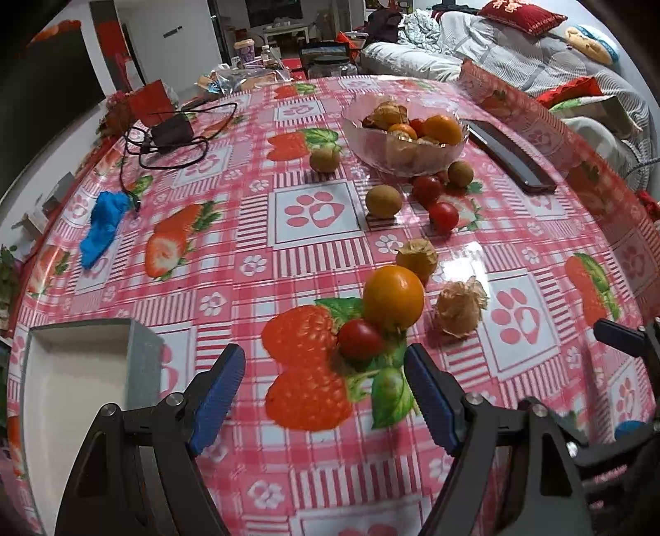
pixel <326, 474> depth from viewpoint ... 10.3 cm
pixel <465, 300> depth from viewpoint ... 12.1 cm
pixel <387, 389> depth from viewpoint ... 12.4 cm
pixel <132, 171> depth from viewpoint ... 30.4 cm
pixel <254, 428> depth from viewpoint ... 11.8 cm
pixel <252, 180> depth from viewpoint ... 22.8 cm
